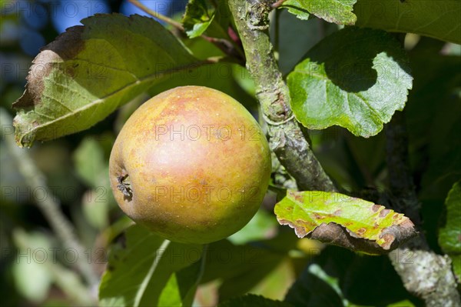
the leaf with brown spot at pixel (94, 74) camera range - 40 centimetres.
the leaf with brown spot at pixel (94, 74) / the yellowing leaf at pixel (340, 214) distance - 13 centimetres.
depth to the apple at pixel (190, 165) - 35 centimetres.
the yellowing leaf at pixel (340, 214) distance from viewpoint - 36 centimetres.
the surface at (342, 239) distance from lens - 34 centimetres.
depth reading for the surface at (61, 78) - 39 centimetres.
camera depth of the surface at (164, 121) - 36 centimetres.
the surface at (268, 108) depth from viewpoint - 37 centimetres.
